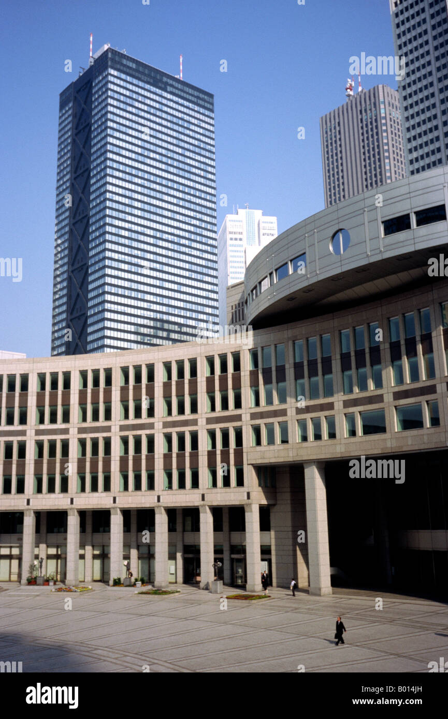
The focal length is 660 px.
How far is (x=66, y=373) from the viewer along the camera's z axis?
231ft

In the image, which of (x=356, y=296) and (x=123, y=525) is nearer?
(x=356, y=296)

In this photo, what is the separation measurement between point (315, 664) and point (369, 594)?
2257 centimetres

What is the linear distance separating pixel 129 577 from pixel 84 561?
8316 millimetres

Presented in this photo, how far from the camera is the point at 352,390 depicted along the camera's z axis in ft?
172

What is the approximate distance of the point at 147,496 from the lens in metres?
65.1

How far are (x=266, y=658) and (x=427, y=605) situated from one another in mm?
17461

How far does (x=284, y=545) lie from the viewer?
60.1 meters

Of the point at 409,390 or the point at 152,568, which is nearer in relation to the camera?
the point at 409,390

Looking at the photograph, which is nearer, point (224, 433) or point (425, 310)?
point (425, 310)

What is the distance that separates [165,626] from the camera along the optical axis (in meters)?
44.1

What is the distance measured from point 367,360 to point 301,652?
23.8 meters

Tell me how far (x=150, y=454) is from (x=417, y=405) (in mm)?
28739

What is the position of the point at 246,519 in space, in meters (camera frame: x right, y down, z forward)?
(2.04, 14.35, 59.00)

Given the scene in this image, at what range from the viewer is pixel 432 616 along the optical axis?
42.0 meters

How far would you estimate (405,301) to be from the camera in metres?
48.6

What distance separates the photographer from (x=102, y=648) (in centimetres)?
3847

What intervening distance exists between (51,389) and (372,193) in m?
41.6

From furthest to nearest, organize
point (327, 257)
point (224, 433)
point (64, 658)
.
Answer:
1. point (224, 433)
2. point (327, 257)
3. point (64, 658)

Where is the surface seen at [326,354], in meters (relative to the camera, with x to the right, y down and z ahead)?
(8.51, -0.41, 54.97)

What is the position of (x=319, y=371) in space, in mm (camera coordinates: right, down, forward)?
(7950, 1015, 54969)

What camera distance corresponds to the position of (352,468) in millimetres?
54719

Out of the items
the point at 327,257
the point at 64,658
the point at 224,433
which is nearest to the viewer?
the point at 64,658
